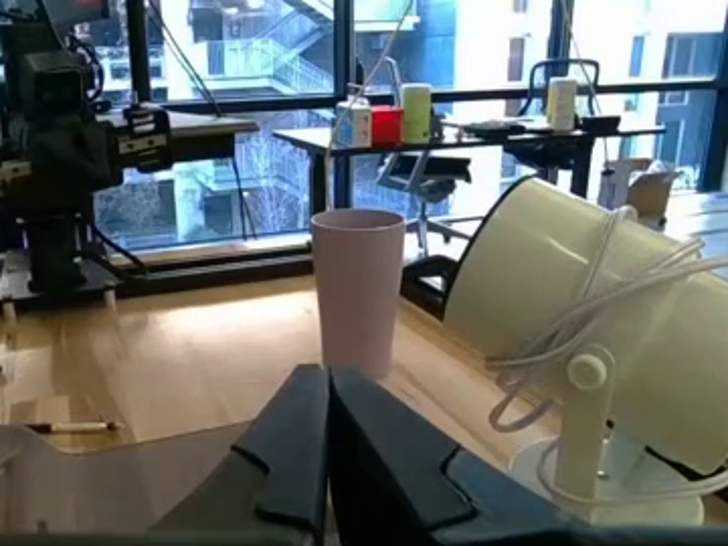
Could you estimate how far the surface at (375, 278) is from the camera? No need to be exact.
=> approx. 52 centimetres
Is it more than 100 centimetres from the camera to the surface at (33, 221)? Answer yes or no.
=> no
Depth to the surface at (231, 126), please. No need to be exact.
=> approx. 122 centimetres
